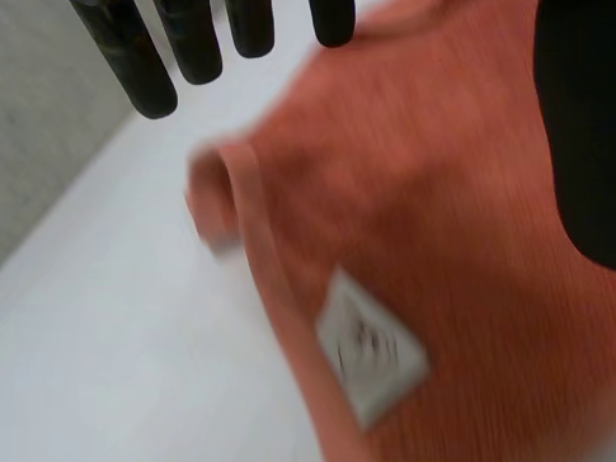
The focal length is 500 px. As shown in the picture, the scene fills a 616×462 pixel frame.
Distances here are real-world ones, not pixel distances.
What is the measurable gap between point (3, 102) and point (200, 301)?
0.463 meters

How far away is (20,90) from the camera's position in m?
0.603

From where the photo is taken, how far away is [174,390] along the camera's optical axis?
0.261 meters

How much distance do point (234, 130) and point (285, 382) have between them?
0.250 meters

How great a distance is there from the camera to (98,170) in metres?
0.619

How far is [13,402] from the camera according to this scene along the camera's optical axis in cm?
37.9

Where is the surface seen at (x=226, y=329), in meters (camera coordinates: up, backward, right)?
(-0.051, -0.265, -0.042)

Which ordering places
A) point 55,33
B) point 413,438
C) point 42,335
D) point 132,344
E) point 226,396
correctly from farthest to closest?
point 55,33
point 42,335
point 132,344
point 226,396
point 413,438

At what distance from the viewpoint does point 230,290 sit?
28.4 centimetres

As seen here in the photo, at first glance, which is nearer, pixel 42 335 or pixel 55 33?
pixel 42 335

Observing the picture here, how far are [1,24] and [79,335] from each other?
1.367 ft

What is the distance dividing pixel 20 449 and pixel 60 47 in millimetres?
474

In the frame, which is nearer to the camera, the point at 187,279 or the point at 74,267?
the point at 187,279

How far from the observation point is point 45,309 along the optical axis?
17.62 inches

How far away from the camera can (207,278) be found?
12.02 inches

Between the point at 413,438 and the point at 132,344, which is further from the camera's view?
the point at 132,344

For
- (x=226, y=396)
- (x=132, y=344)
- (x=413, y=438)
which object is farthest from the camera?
(x=132, y=344)

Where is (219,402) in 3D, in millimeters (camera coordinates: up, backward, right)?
(-79, -235, -40)

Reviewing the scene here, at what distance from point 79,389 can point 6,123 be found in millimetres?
417

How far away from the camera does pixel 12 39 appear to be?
1.922ft

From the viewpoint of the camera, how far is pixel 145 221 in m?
0.418

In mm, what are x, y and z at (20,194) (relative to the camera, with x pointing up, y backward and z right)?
(45, -631, -351)

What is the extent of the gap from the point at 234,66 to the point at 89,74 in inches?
9.32
